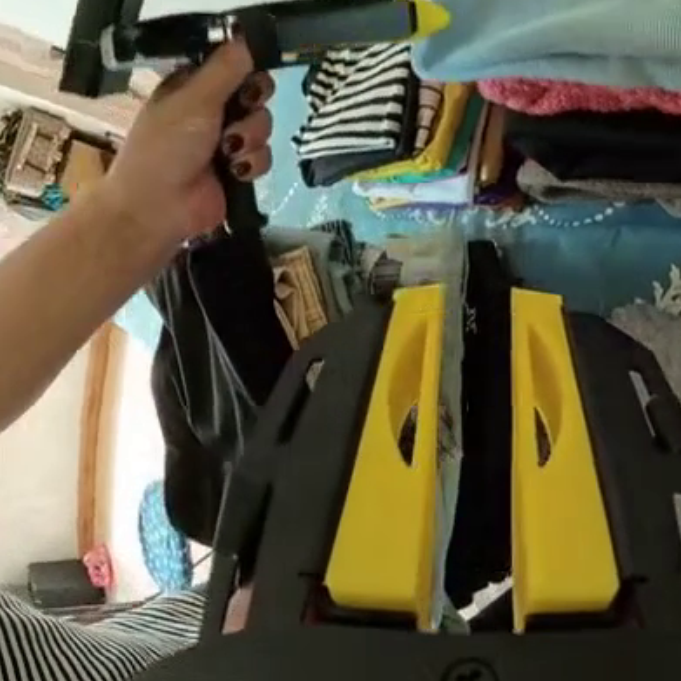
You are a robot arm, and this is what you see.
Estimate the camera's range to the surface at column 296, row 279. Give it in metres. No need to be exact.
0.39 metres, roughly.
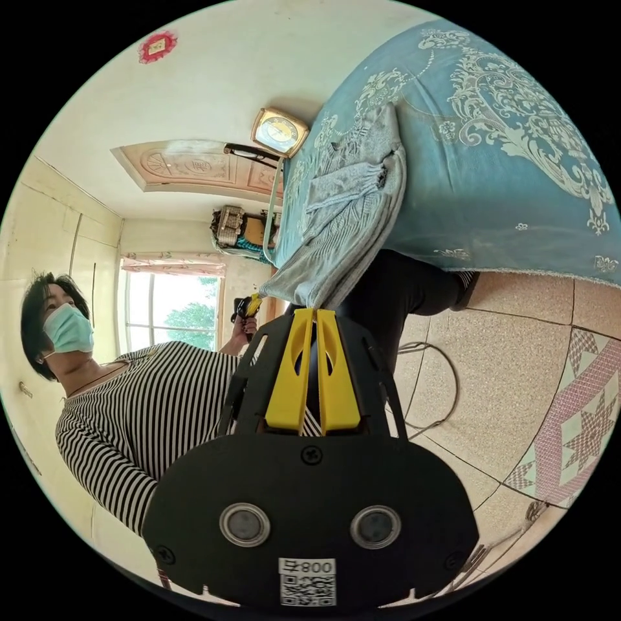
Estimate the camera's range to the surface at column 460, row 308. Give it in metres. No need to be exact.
0.56 metres, roughly.
